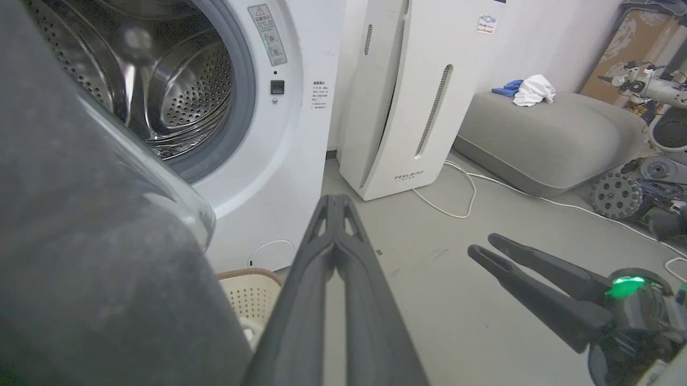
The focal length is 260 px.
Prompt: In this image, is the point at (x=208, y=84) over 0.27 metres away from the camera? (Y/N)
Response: Y

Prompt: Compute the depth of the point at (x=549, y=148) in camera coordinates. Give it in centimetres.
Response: 103.6 centimetres

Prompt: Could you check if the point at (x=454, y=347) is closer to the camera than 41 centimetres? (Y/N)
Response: N

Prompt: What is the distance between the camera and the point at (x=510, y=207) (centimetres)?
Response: 108.8 centimetres

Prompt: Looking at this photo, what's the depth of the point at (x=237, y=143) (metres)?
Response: 0.444 metres

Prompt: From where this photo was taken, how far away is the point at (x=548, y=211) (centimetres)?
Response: 109.3 centimetres

